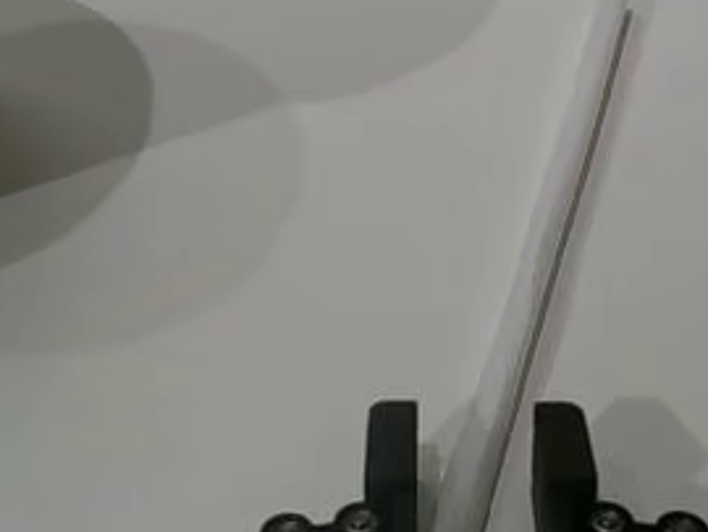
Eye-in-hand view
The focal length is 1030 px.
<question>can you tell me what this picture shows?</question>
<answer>a long, thin, pale strip with a dark line along it lies on a plain white surface with soft shadows, between two black gripper fingers.</answer>
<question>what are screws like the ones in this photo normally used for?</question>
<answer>they're used to fasten parts together.</answer>
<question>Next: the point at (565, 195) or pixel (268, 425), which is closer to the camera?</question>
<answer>pixel (268, 425)</answer>
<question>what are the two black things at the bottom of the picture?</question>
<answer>they're the fingers of a gripper.</answer>
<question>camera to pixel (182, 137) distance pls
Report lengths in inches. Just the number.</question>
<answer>9.0</answer>
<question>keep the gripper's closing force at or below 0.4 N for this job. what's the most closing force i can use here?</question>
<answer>you can use up to 0.4 N.</answer>
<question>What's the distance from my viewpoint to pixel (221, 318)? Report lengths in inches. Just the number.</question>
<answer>7.9</answer>
